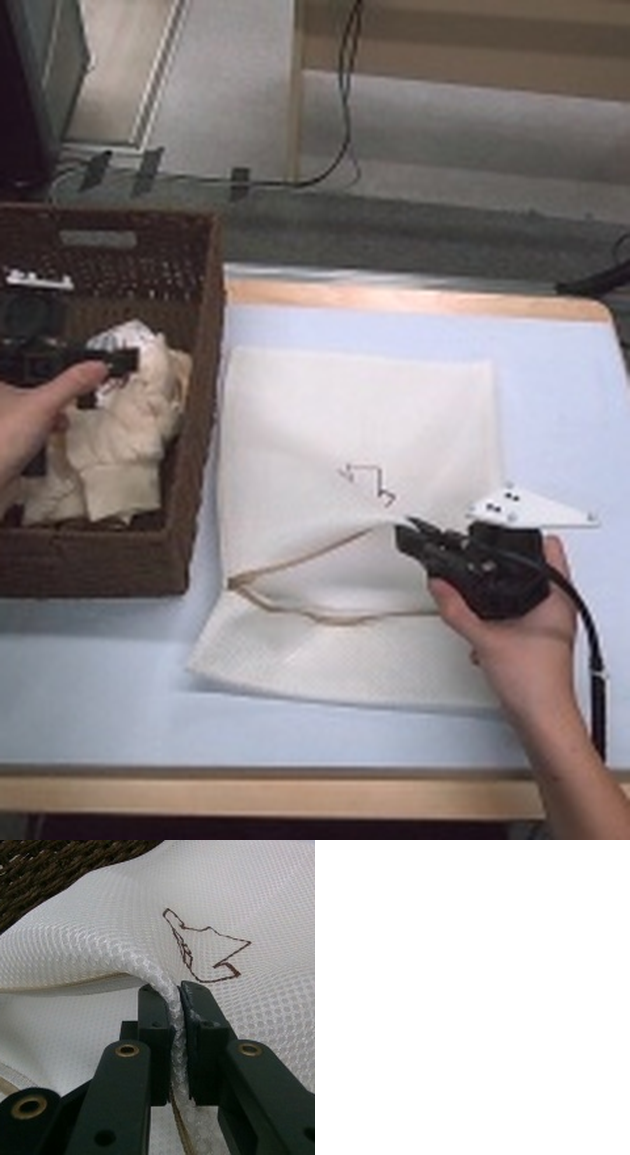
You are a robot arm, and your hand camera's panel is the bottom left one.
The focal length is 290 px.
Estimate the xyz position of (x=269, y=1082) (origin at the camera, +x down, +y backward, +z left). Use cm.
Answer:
(1.8, -6.1, -2.4)

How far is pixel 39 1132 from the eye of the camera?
51 millimetres

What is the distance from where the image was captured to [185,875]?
0.865 ft

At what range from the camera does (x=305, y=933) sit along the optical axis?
7.76 inches

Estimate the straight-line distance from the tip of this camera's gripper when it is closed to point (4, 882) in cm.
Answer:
18.4

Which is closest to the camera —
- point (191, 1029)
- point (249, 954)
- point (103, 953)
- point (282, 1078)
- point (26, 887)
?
point (282, 1078)

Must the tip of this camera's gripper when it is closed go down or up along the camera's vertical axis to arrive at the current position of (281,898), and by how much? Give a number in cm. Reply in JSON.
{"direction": "up", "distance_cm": 8.4}

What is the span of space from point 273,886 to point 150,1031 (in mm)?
206

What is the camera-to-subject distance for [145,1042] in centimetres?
7.9

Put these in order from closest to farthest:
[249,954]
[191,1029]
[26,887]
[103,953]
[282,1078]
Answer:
[282,1078], [191,1029], [103,953], [249,954], [26,887]

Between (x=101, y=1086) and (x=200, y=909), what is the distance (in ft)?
0.66

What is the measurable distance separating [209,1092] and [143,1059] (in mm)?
24

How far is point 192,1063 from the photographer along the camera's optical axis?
0.08 metres

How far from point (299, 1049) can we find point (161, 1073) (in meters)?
0.07

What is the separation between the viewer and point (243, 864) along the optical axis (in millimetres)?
255

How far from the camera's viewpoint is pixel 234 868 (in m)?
0.26

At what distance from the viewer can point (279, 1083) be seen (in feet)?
0.20

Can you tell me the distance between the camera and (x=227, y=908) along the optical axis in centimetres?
22.9

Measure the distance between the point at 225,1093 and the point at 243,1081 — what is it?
14mm

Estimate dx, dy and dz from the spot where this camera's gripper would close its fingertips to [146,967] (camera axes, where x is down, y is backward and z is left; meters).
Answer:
(-0.017, 0.014, 0.012)

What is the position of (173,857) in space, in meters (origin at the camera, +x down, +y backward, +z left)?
(-0.140, -0.285, -0.016)

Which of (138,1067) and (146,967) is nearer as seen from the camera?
(138,1067)

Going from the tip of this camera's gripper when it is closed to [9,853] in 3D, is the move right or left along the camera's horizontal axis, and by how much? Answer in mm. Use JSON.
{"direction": "left", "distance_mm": 116}

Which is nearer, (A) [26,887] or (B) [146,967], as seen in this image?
(B) [146,967]

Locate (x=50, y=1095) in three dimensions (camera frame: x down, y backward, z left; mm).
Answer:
(21, -60, 23)

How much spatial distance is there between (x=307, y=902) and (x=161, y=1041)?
195mm

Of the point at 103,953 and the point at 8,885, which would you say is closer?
the point at 103,953
